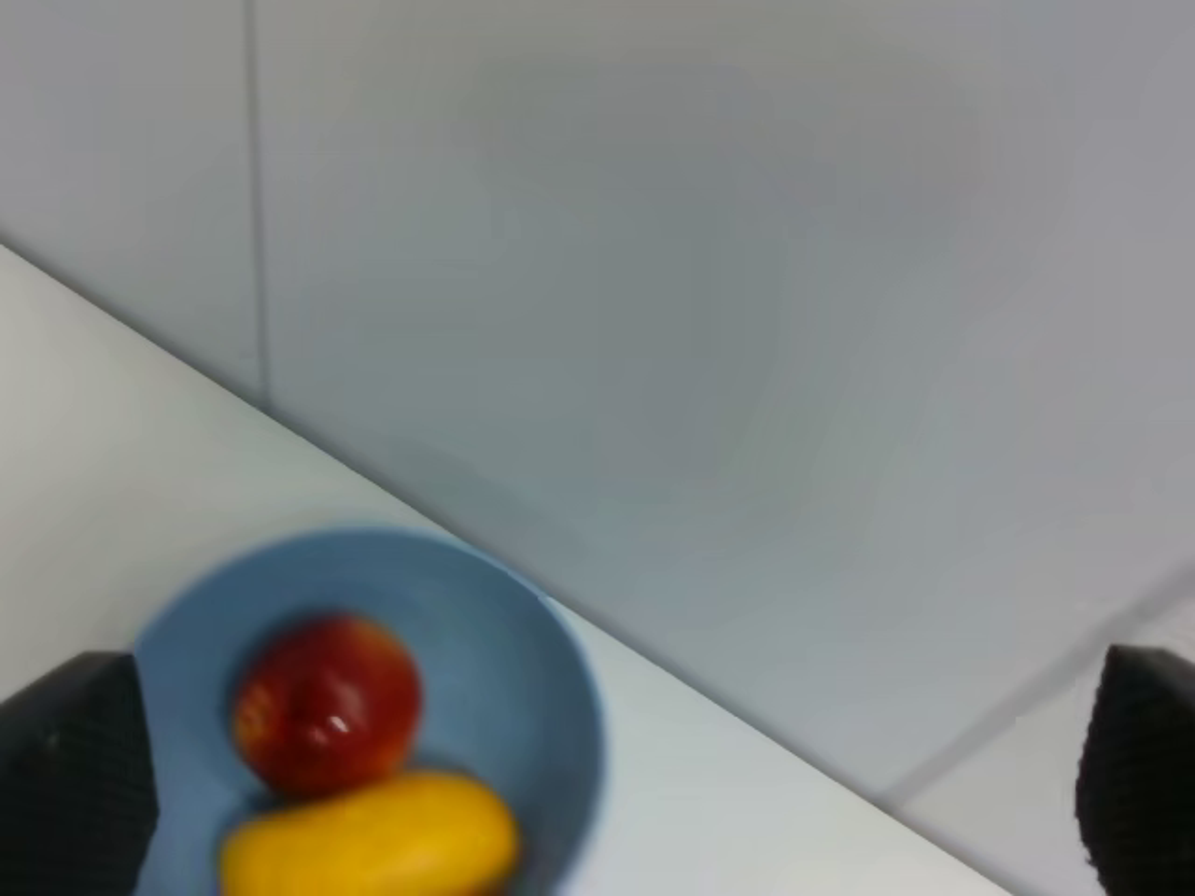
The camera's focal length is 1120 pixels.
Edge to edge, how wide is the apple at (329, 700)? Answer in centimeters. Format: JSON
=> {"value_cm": 7.5}
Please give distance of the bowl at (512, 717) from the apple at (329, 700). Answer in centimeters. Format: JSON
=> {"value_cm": 8.7}
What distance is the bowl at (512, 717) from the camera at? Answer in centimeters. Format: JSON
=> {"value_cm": 49.2}
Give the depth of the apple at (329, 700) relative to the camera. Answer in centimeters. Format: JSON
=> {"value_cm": 44.2}
